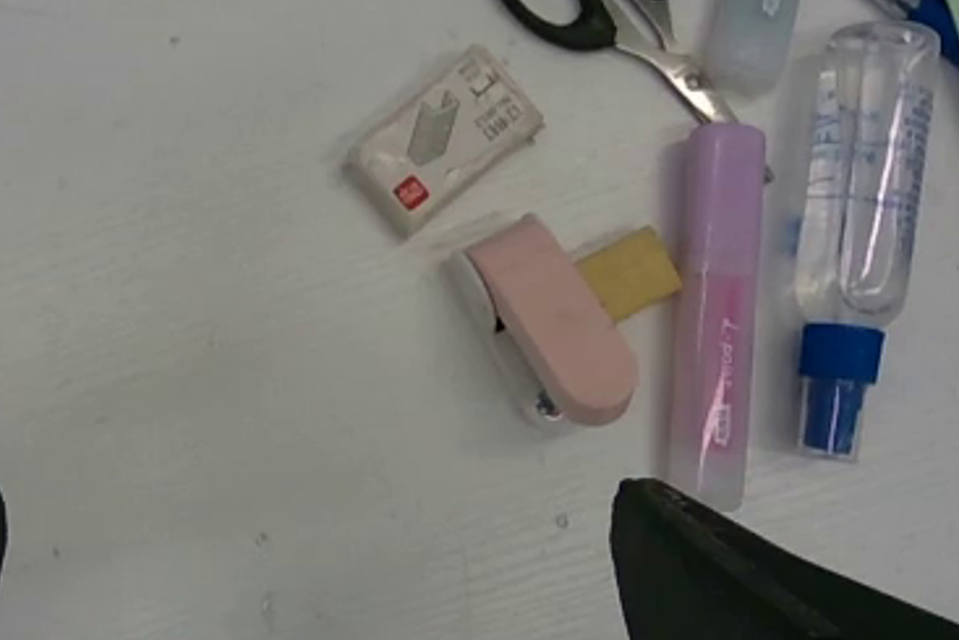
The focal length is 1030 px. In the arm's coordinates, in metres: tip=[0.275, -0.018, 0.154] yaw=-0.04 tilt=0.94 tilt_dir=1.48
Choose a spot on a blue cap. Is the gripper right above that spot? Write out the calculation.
Blue cap: at (840, 364)
Where the gripper would land: (290, 469)
Gap right in the picture ~ 0.161 m
Gap up in the picture ~ 0.030 m
Picture right, in the arm's axes = (cos(yaw), sin(yaw)) = (cos(-0.04), sin(-0.04)) = (0.999, -0.040)
Picture up, in the arm's axes = (-sin(yaw), cos(yaw)) = (0.040, 0.999)
Move = gap right * picture right + gap up * picture up = 0.161 * (0.999, -0.040) + 0.030 * (0.040, 0.999) = (0.162, 0.024) m
Target = tip + move = (0.275, -0.018) + (0.162, 0.024) = (0.437, 0.006) m
Distance to move = sqrt(0.162**2 + 0.024**2) = 0.164 m
Lined up (within 0.02 m)? 0.164 >= 0.02, so no
